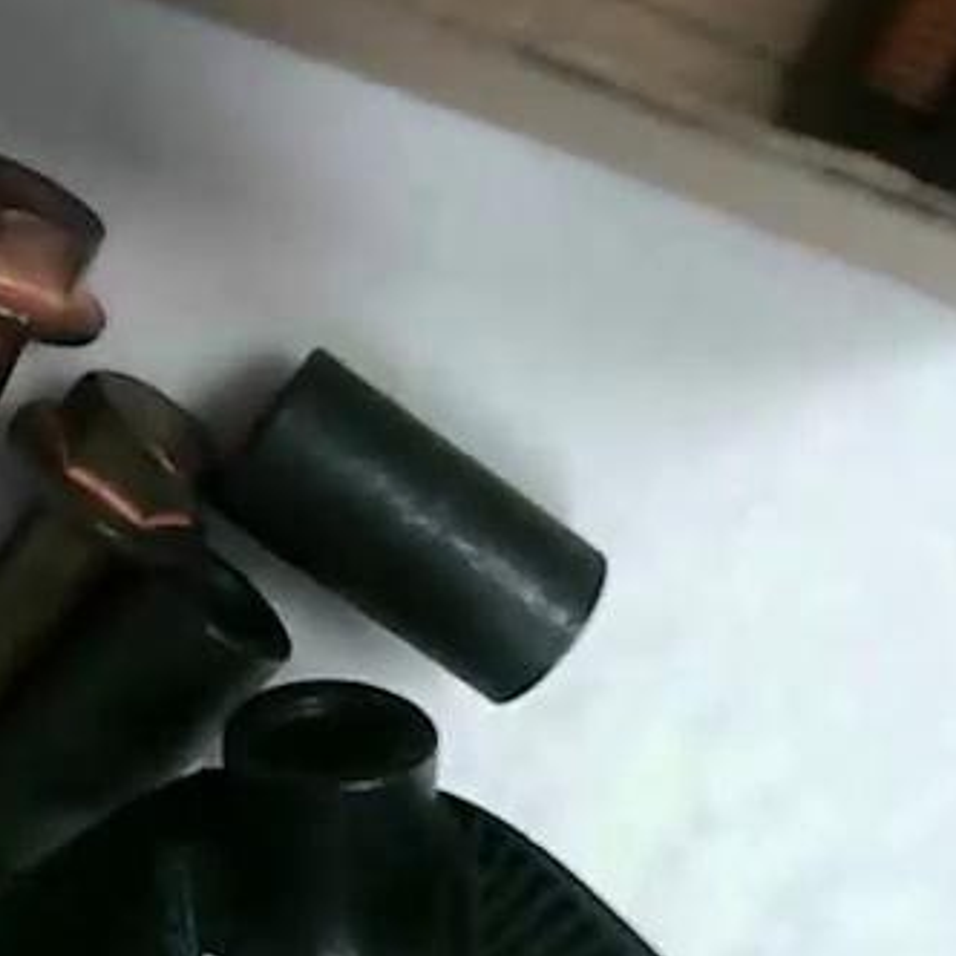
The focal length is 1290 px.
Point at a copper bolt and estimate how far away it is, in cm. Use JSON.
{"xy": [928, 21], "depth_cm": 10.7}
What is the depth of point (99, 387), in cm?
11.2
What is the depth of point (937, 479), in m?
0.13
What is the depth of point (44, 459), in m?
0.11
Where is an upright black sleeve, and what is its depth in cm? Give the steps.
Pixel: (326, 888)
Endpoints: (231, 895), (433, 895)
Size in pixels = 433 - 231 = 202 px
Physical size: about 1.9 cm
Depth = focal length * physical size / size in pixels = 1290 * 1.9 / 202 = 12.1 cm
